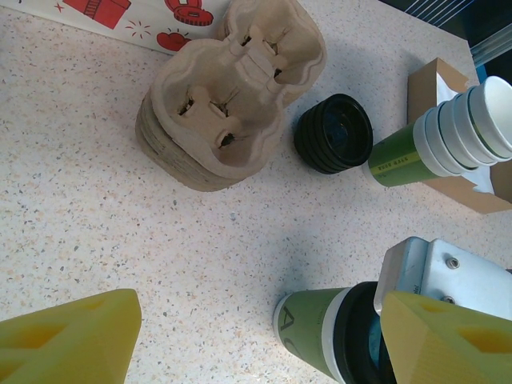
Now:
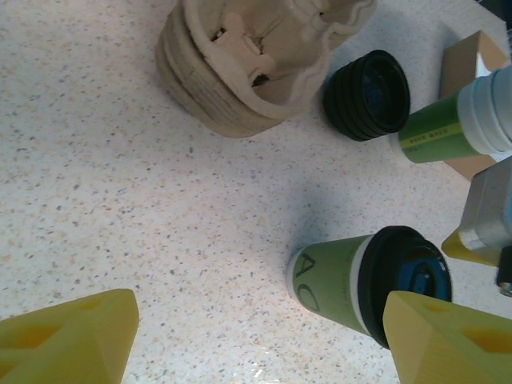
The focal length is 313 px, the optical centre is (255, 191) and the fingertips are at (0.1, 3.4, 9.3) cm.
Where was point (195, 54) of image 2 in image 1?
[164, 136]
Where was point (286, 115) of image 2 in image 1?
[247, 174]
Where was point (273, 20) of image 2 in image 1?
[232, 90]
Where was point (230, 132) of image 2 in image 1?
[205, 188]
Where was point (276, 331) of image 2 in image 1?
[265, 359]
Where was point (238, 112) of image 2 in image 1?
[206, 176]
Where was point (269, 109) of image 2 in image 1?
[231, 171]
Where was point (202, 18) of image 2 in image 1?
[169, 102]
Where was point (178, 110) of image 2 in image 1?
[161, 169]
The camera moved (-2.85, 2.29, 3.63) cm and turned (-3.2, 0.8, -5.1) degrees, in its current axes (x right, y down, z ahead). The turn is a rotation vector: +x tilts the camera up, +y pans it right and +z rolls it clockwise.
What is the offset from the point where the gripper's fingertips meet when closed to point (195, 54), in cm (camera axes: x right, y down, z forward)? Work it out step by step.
Match in image 1: (164, 136)
Lens distortion: small
Corrected for the turn = (164, 136) rotated by (3.2, -0.8, 5.1) degrees = (164, 109)
Parallax in y = 109 - 54 = 55 px
Pixels from centre = 109 - 191 = -82 px
Depth = (focal length * move down - pixels from centre * move ahead) / parallax = (313 * 2.29 - (-82) * 3.63) / 55 = (716.77 - (-297.66)) / 55 = 1014.43 / 55 = 18.4 cm
Right of the camera = (x - centre x) * depth / focal length = (195 - 255) * 18.4 / 313 = -3.5 cm
Down from the camera = (y - centre y) * depth / focal length = (54 - 191) * 18.4 / 313 = -8.1 cm
From the fingertips = (right, down, depth) - fingertips = (-3.5, -8.1, 18.4) - (0.1, 3.4, 9.3) = (-3.6, -11.5, 9.1) cm
Between the fingers? no
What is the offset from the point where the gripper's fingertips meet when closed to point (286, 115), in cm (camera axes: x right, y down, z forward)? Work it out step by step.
Match in image 1: (247, 174)
Lens distortion: small
Corrected for the turn = (247, 174) rotated by (3.2, -0.8, 5.1) degrees = (245, 156)
Parallax in x = 245 - 286 = -41 px
Pixels from centre = 245 - 255 = -10 px
Depth = (focal length * move right - pixels from centre * move ahead) / parallax = (313 * (-2.85) - (-10) * 3.63) / (-41) = (-892.05 - (-36.3)) / (-41) = -855.75 / (-41) = 20.9 cm
Right of the camera = (x - centre x) * depth / focal length = (286 - 255) * 20.9 / 313 = 2.1 cm
Down from the camera = (y - centre y) * depth / focal length = (115 - 191) * 20.9 / 313 = -5.1 cm
From the fingertips = (right, down, depth) - fingertips = (2.1, -5.1, 20.9) - (0.1, 3.4, 9.3) = (2.0, -8.5, 11.6) cm
Between the fingers? no
